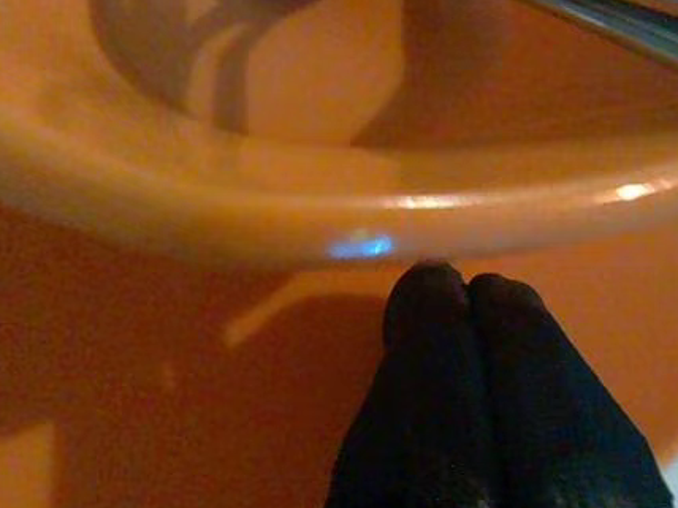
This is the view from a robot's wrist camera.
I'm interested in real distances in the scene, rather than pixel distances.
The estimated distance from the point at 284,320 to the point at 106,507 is 3.6 cm.
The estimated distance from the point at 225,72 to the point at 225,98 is 0.6 cm.
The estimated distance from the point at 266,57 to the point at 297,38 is 0.8 cm.
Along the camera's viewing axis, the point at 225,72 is 12.6 cm out.
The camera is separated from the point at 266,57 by 12.9 cm.
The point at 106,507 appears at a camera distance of 8.5 cm.
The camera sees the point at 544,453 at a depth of 5.9 cm.
